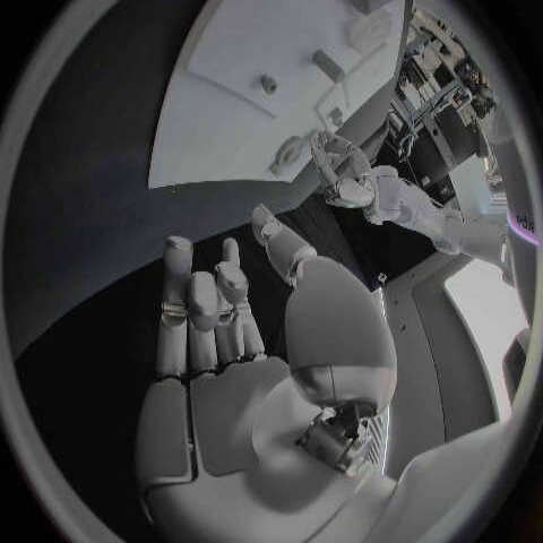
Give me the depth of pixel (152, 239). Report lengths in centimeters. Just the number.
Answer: 20.9
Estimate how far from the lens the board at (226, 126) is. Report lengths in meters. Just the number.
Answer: 0.141
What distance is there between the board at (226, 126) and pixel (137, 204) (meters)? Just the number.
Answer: 0.130
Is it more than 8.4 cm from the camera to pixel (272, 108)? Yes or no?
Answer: Yes.
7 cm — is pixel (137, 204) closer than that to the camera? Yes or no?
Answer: No.
